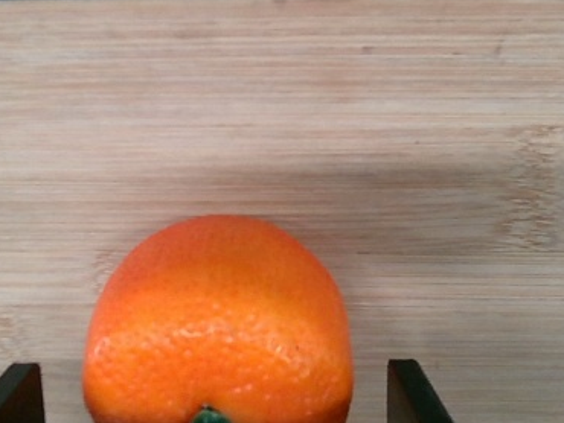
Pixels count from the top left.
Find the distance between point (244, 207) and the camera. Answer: 17 centimetres.
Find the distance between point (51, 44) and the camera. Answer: 16 centimetres.
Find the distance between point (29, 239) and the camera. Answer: 18 centimetres.
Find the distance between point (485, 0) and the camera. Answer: 16 centimetres.
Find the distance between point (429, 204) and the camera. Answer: 17 centimetres.
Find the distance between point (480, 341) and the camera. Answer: 18 centimetres.
